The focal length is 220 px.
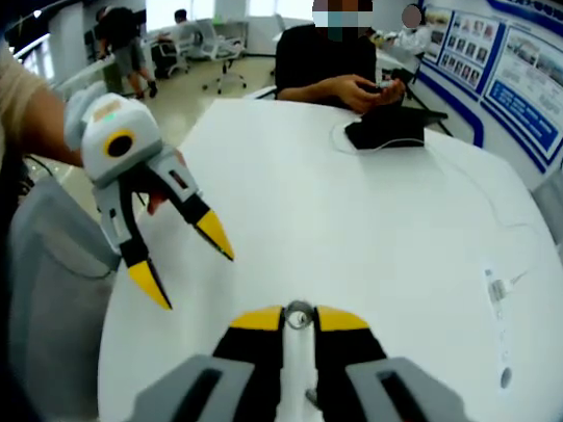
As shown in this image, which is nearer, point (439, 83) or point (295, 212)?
point (295, 212)

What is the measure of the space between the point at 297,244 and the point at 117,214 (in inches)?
8.31

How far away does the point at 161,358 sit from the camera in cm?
17.5

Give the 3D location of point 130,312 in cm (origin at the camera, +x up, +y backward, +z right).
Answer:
(-12.4, -20.1, -18.8)

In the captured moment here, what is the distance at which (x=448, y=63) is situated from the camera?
1.86 metres

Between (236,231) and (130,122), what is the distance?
193 millimetres

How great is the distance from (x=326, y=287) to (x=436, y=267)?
17.9 centimetres

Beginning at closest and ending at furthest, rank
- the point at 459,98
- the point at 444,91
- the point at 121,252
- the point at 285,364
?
the point at 121,252 < the point at 285,364 < the point at 459,98 < the point at 444,91

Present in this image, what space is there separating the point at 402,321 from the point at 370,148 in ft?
1.13

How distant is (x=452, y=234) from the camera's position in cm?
30.0

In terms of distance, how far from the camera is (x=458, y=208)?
0.34m

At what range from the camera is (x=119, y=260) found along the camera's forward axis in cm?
24.5

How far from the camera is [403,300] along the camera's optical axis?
23.3 centimetres

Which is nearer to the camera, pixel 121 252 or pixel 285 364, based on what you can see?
pixel 121 252

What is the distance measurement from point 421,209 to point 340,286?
0.714ft

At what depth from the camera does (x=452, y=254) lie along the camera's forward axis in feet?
0.90

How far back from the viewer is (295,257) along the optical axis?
269 millimetres

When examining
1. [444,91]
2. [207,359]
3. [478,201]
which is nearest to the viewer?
[207,359]

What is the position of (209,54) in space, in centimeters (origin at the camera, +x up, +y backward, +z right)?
(170.8, -187.7, -83.7)

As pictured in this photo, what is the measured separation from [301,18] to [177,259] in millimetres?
4374

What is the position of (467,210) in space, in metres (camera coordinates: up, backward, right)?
(-0.002, -0.339, 0.390)

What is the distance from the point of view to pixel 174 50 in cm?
245.7
